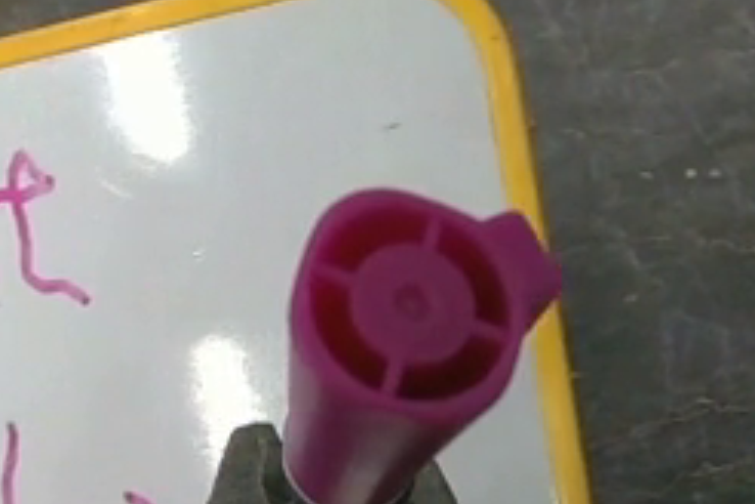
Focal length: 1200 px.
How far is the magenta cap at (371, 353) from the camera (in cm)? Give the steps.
Real span ~ 1.2 cm
Opposite edges: (292, 338), (506, 379)
Apparent span = sqrt((506 - 292)**2 + (379 - 338)**2) = 218 px
Depth = focal length * real span / apparent span = 1200 * 1.2 / 218 = 6.6 cm
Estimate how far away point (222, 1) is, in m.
0.23
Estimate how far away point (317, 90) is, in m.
0.22
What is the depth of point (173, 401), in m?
0.24
